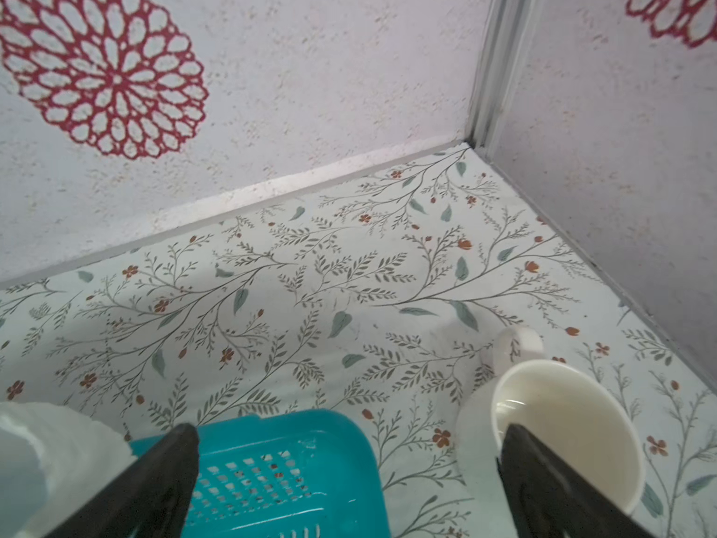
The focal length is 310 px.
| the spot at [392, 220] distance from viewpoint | 15.9 in |
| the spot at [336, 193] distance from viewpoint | 17.2 in |
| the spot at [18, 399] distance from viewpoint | 11.8 in |
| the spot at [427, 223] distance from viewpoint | 15.6 in |
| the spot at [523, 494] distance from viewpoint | 3.4 in |
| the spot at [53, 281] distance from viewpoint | 14.9 in |
